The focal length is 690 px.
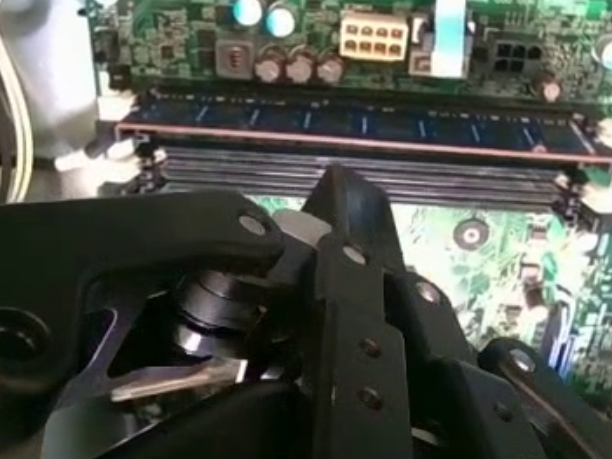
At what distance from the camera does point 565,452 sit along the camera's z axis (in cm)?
10.1

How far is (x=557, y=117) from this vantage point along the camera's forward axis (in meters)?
0.20

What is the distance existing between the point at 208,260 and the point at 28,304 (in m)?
0.03

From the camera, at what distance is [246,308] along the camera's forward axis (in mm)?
110

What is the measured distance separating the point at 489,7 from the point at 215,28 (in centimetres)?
8.0

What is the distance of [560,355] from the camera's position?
0.24 m

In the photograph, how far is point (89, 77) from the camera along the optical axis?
225 millimetres

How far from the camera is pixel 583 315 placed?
0.25m

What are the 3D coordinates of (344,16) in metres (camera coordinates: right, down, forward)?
(0.011, -0.060, 0.194)

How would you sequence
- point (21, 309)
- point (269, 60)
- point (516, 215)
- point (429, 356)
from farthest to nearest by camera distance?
point (516, 215), point (269, 60), point (429, 356), point (21, 309)

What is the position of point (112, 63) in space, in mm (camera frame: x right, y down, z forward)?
(-58, -50, 210)

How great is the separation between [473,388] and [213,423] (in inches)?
1.41

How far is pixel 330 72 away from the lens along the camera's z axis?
0.20m

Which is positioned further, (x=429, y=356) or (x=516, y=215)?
(x=516, y=215)

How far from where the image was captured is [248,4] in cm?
19.3

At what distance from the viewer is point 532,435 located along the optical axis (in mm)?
89

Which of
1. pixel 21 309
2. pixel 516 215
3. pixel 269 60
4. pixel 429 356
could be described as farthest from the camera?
pixel 516 215

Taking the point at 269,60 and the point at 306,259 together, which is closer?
the point at 306,259

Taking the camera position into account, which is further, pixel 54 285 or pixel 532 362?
pixel 532 362

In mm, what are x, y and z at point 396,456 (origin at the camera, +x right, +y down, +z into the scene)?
(10, 24, 74)

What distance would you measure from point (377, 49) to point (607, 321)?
0.14 meters

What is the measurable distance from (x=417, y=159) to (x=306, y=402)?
14.6 cm
